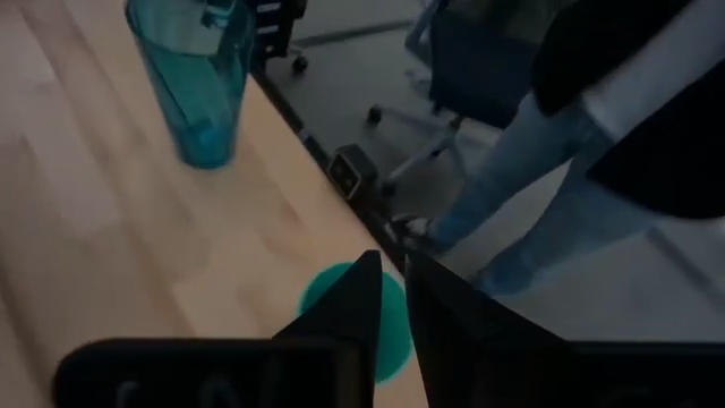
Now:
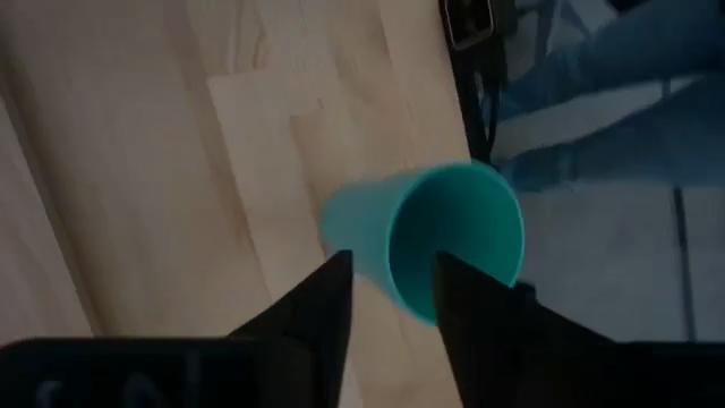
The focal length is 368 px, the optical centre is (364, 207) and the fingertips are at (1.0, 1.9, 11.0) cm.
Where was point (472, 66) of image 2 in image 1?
[365, 206]
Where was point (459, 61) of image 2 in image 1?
[355, 206]
